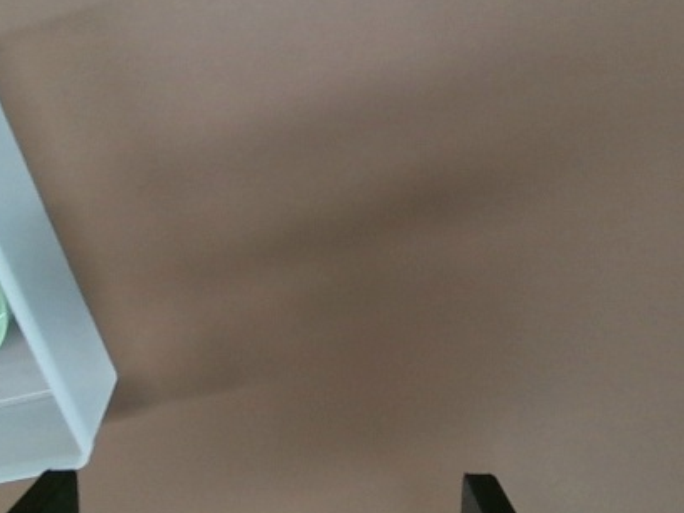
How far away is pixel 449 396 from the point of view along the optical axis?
0.574m

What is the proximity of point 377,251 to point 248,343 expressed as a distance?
0.137 m

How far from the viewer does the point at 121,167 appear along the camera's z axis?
0.490 metres

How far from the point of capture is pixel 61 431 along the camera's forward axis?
20.50 inches

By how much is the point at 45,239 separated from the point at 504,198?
1.167 feet

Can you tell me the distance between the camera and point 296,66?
0.461 meters

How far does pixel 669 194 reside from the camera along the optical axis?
50.1 centimetres

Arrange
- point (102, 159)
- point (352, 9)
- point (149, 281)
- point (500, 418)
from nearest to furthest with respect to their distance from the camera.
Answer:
point (352, 9), point (102, 159), point (149, 281), point (500, 418)

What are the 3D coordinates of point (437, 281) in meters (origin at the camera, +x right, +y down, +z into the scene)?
(0.077, 0.020, 0.530)

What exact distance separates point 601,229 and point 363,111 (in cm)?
20.8

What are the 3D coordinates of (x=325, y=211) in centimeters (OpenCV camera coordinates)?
(-1.3, -3.5, 50.5)

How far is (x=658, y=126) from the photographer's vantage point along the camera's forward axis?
18.92 inches

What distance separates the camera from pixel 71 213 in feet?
1.656

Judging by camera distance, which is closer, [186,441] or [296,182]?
[296,182]

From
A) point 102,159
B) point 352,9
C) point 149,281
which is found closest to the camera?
point 352,9

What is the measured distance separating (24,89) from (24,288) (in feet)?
0.487

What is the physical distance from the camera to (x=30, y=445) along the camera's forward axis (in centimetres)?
51.4

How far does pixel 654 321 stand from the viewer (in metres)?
0.545

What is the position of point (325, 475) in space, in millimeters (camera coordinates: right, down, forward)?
(-16, 204, 609)

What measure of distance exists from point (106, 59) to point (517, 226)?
0.334 metres

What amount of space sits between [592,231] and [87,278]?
40.8cm

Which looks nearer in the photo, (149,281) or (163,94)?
(163,94)

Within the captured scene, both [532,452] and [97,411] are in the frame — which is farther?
[532,452]
